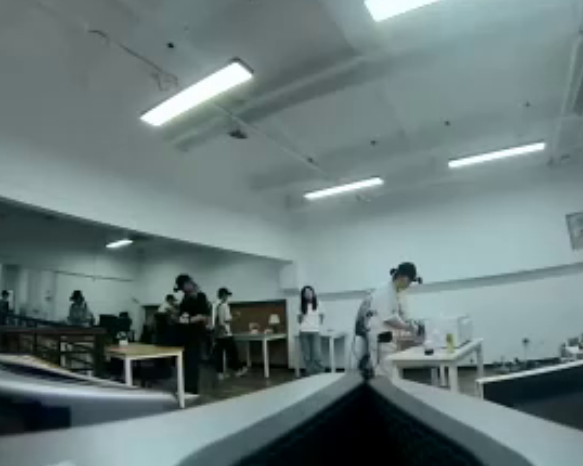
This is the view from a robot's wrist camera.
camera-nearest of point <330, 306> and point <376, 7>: point <376, 7>
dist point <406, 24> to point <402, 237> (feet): 11.5
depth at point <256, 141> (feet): 14.5
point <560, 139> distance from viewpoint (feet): 11.2
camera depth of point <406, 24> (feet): 8.0
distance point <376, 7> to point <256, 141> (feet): 9.7
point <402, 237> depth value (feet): 17.1
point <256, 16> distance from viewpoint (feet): 8.5
